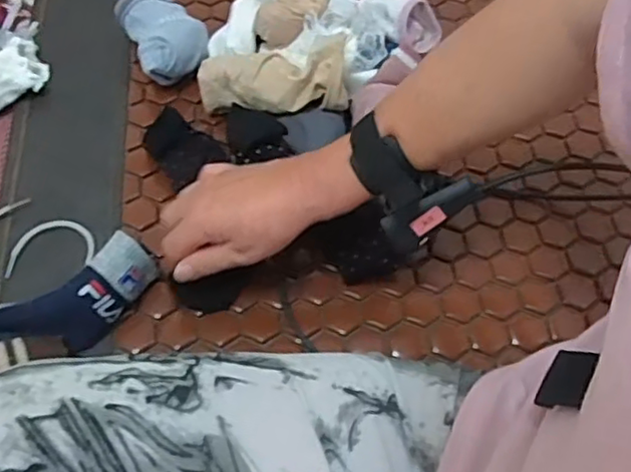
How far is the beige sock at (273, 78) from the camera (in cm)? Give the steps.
Edge pixels: (197, 81), (348, 69)
True span ≈ 13.8 cm
Span in the image = √((348 - 197)² + (81 - 69)²) = 151 px
Focal length ≈ 640 px
Depth = focal length × true span / span in the image = 640 × 13.8 / 151 = 58.5 cm
